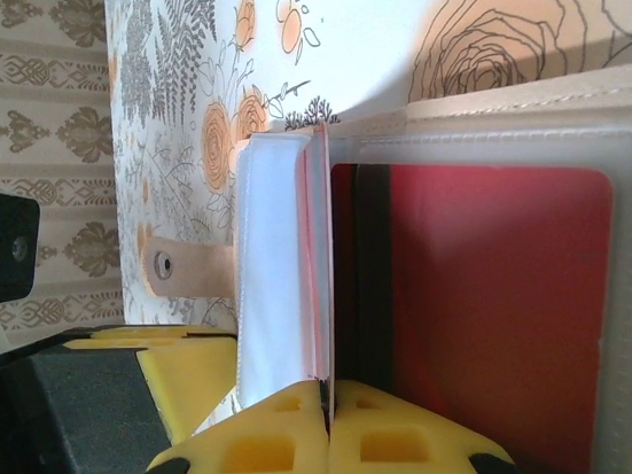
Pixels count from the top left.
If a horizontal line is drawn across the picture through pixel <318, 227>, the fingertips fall below it.
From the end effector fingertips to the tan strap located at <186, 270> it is 87 mm.
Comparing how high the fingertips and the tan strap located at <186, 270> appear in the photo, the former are lower.
